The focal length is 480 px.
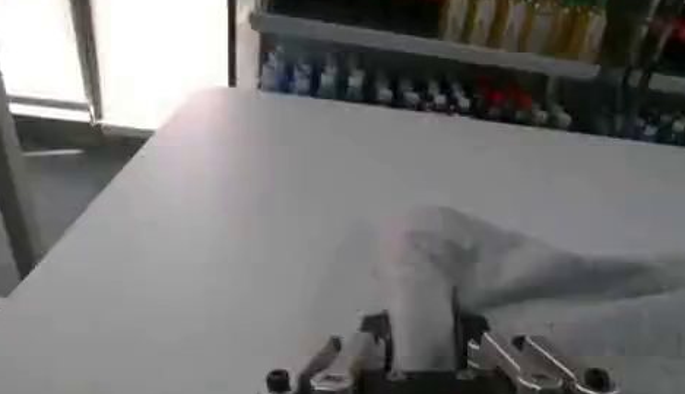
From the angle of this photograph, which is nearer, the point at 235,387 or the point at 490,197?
the point at 235,387

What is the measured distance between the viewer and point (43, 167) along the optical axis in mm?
1920

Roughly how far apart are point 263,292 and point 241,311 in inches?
0.66

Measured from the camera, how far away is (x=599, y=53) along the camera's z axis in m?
1.202

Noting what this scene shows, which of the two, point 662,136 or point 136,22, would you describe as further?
point 136,22

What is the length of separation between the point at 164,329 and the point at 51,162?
6.596 feet

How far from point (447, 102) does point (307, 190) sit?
1.050 m

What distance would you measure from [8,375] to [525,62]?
4.028 feet

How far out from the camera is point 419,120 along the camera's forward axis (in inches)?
18.62

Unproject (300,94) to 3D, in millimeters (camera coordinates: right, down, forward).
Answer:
(-105, -263, 1261)

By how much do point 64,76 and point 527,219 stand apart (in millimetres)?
2056

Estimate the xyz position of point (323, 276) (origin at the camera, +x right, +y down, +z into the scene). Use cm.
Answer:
(-0.9, 4.3, 25.9)

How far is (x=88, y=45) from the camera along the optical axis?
1839 millimetres

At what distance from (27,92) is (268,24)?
1325mm

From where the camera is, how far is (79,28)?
1810 millimetres

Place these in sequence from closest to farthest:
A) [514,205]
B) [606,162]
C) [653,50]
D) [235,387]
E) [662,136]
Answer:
[235,387], [514,205], [606,162], [653,50], [662,136]

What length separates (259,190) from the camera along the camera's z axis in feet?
1.081

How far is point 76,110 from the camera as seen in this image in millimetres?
1997

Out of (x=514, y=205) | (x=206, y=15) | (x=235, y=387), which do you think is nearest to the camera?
(x=235, y=387)

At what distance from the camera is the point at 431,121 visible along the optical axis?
1.553ft

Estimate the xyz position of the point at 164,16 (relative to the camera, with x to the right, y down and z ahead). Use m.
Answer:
(-0.632, -0.645, 1.814)

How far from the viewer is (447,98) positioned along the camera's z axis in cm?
131.8

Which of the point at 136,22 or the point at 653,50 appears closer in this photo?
the point at 653,50
